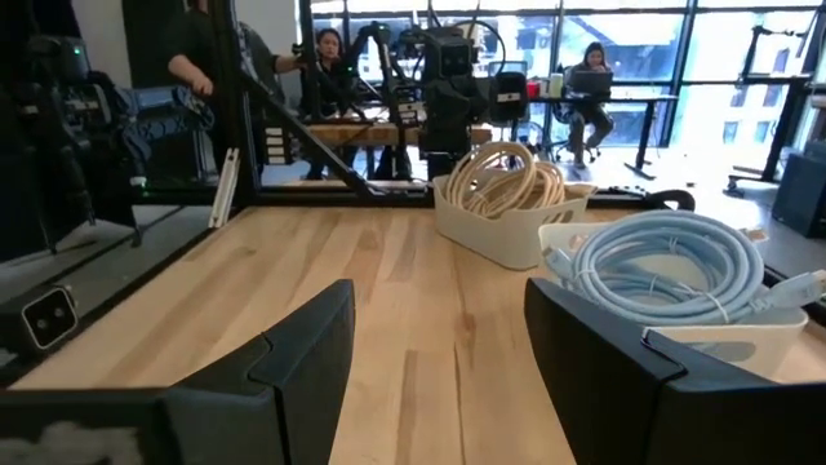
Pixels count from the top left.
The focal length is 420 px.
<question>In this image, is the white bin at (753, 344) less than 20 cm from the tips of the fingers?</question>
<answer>no</answer>
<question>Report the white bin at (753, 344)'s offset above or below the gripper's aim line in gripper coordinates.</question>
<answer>down 11.2 cm</answer>
